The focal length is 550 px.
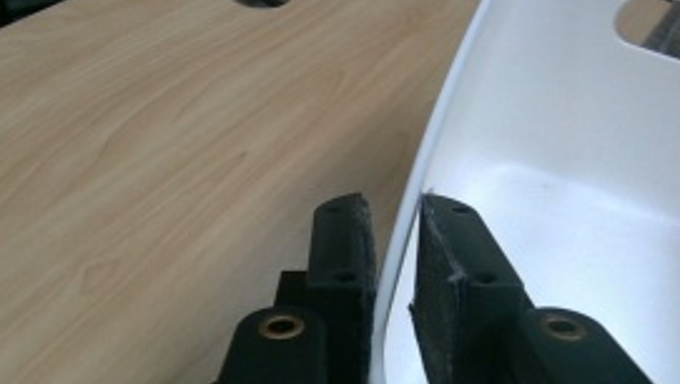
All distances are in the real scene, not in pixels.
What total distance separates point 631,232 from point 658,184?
27 millimetres

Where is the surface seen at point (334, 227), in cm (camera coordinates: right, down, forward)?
(-0.1, 0.6, 9.6)

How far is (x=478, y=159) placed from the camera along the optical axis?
291 millimetres

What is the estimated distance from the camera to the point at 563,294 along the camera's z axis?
25.0 cm

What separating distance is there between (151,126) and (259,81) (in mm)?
74

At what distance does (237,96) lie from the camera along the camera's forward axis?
33.4cm

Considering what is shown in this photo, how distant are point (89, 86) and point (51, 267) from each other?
13.0 cm

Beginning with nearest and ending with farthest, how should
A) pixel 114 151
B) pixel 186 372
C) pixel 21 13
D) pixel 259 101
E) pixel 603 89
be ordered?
1. pixel 186 372
2. pixel 603 89
3. pixel 114 151
4. pixel 259 101
5. pixel 21 13

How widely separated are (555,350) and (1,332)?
8.98 inches

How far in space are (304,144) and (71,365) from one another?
0.164m

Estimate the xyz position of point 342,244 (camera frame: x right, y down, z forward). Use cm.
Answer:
(0.0, 0.9, 9.0)

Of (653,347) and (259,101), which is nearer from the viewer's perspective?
(653,347)

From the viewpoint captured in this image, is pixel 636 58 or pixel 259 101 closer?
pixel 636 58

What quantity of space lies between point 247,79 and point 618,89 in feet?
0.691

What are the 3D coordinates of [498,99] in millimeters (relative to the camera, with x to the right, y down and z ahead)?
(79, -46, 275)

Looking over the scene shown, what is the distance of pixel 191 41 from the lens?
0.368 meters

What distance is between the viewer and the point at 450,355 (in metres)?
0.079

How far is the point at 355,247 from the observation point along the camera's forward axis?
0.293ft

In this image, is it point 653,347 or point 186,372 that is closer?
point 186,372

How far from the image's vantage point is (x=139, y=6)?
388mm

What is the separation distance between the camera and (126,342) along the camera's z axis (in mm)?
221

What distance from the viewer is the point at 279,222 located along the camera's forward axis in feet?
0.897

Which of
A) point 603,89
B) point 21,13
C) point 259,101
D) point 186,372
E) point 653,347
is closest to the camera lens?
point 186,372
